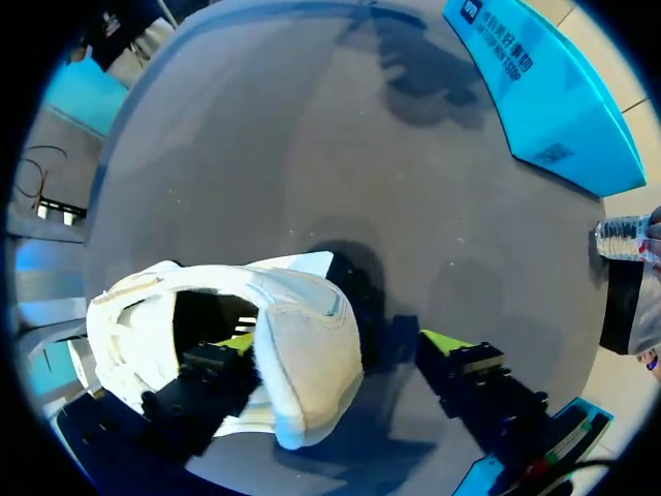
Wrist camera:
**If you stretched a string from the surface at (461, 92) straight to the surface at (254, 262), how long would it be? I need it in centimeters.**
28.2 centimeters

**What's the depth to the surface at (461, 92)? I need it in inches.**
6.8 inches

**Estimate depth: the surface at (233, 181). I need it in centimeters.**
16.5 centimeters

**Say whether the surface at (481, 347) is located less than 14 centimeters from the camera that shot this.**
yes

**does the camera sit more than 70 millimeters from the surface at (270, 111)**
yes

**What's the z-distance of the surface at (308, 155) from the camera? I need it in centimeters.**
16.6 centimeters

